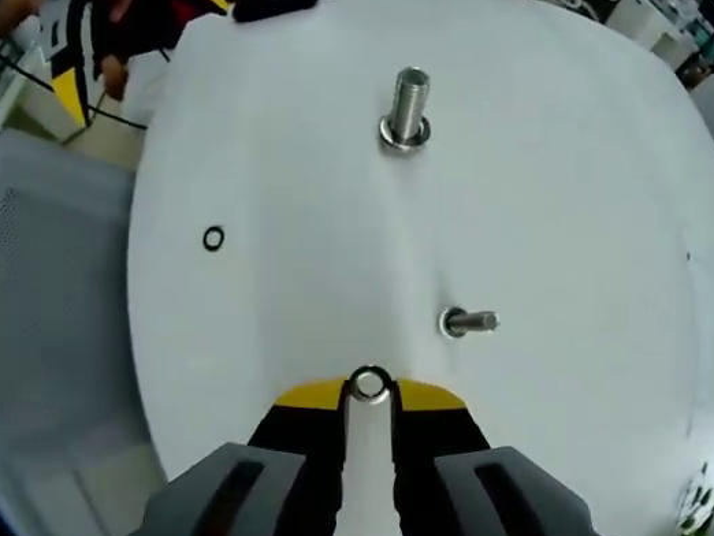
**Question:** Depth to pixel (219,394), please.
A: 6.5 in
B: 3.2 in
C: 13.4 in
D: 27.3 in
**Answer:** A

**Question:** For my depth test, please say which of pixel (372,224) and the small bolt near (469,320) is the farther object.
A: the small bolt near (469,320)
B: pixel (372,224)
**Answer:** B

**Question:** I want the one farther from the camera, the large bolt near (405,107) or the silver washer near (371,384).
A: the silver washer
B: the large bolt
**Answer:** B

**Question:** Tell me how far into the scene the loose washer near (214,239) sits, measured from the camera.
A: 3.0 in
B: 4.7 in
C: 7.4 in
D: 11.5 in
**Answer:** C

